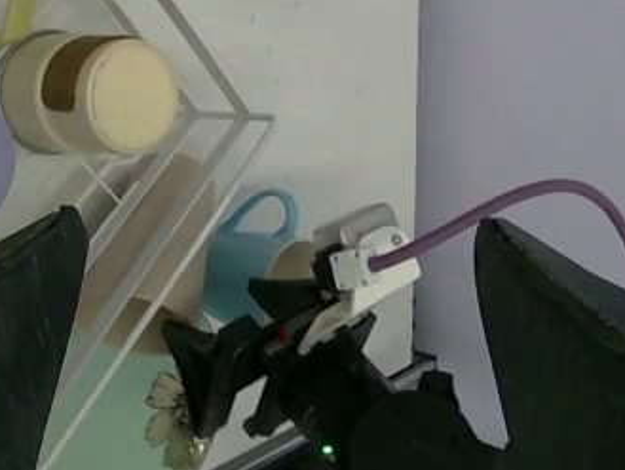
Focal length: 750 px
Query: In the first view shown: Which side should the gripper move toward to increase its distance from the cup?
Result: right
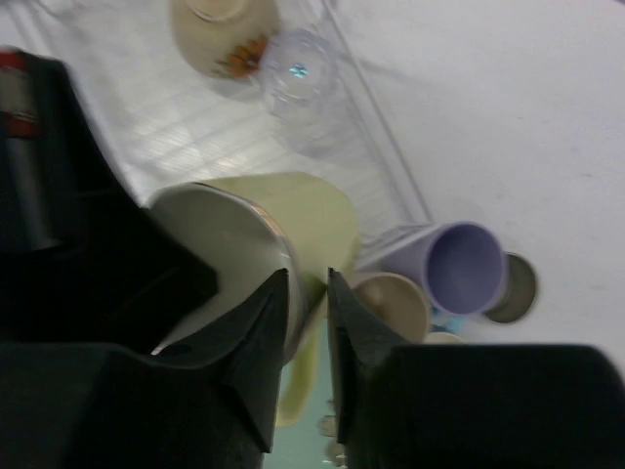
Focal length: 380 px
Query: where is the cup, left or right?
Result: right
